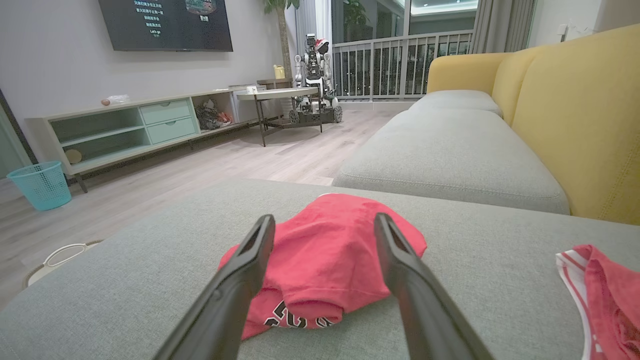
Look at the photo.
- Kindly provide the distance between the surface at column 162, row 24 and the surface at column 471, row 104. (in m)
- 2.613 meters
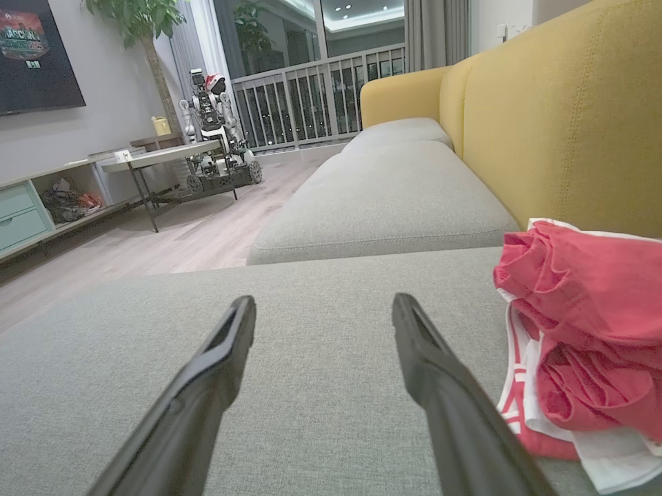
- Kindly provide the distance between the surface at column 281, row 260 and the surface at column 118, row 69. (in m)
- 3.380 meters
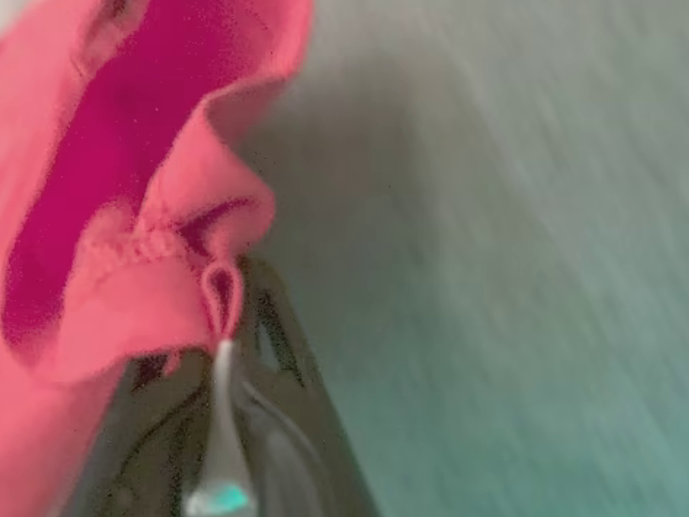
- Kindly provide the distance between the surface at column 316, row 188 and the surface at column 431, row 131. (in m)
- 0.028 meters
